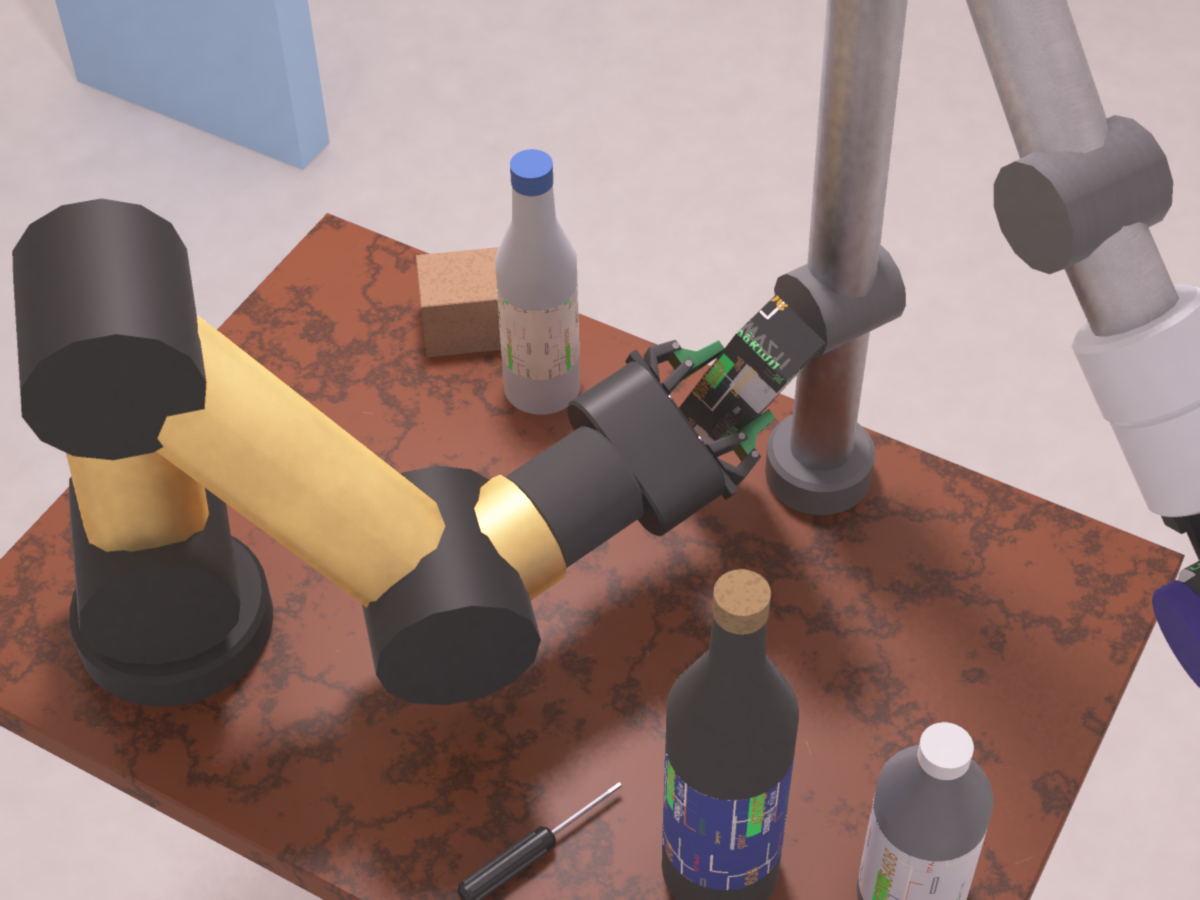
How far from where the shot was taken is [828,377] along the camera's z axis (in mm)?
1330

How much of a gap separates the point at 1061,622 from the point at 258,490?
1.904 ft

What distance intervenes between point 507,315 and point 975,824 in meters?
0.53

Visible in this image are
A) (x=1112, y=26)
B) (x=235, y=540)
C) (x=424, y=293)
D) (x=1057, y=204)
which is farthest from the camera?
(x=1112, y=26)

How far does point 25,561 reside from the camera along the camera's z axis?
4.610 ft

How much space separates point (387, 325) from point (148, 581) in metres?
0.39

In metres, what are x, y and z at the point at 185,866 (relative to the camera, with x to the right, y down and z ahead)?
(-0.491, 0.493, 2.274)

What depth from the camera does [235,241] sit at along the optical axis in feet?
9.71

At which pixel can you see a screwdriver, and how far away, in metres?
[518,857], 1.228 metres

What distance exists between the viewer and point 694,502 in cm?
126.6

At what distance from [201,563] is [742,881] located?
399 mm

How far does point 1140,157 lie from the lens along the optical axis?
95.9 cm

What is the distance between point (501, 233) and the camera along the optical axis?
116.69 inches

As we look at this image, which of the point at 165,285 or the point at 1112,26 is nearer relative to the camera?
the point at 165,285

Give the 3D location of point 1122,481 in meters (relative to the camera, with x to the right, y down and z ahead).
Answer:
(0.717, 0.043, 2.637)

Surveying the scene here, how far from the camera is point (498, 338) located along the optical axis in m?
1.52

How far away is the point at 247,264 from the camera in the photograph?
2.93 m

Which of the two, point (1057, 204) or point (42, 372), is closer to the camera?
point (1057, 204)
